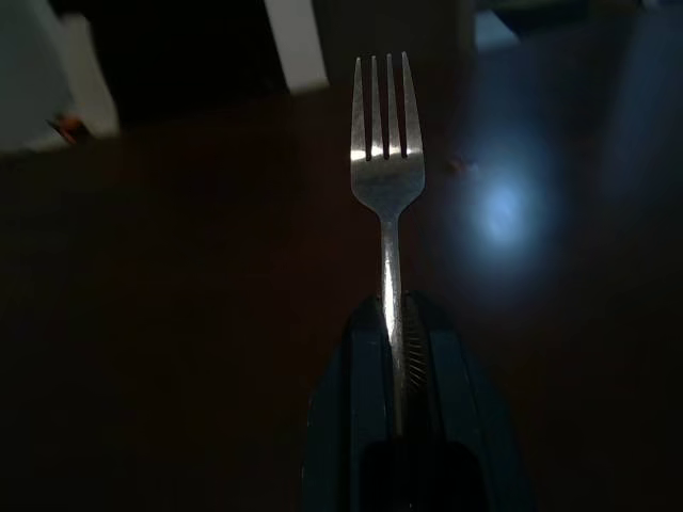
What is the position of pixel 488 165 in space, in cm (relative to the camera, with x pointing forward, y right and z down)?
(27.7, 9.5, -5.4)

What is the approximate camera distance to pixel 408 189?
13.2cm

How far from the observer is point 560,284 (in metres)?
0.191

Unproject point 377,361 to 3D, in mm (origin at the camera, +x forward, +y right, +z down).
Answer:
(79, 7, 20)

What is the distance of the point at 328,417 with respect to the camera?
0.238 ft

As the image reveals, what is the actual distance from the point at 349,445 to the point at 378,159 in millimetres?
94

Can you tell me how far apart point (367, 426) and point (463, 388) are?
0.71 inches

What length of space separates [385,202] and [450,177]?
0.158 metres

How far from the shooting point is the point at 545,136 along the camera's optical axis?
0.291 meters

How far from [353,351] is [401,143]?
91 millimetres

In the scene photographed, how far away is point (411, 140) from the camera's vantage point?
145 millimetres

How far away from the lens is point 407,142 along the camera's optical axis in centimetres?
14.6

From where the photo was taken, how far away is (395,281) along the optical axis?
117 millimetres

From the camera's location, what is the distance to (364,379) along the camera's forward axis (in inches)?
3.02

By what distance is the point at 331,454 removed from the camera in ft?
0.224

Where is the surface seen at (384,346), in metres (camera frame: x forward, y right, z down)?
(0.083, 0.009, 0.018)
